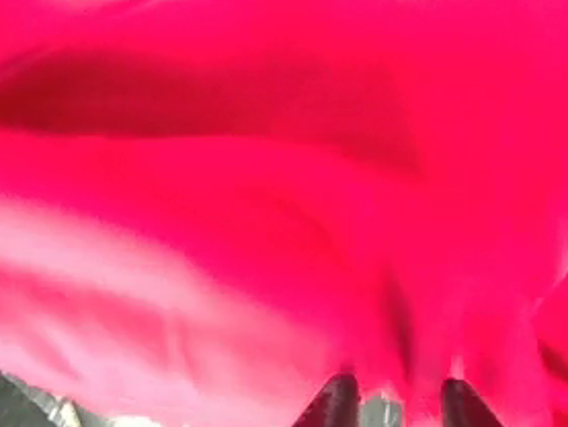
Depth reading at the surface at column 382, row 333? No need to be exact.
167 millimetres.
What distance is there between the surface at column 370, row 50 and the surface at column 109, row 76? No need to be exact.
58 millimetres.
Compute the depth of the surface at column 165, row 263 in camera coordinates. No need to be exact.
169 millimetres.
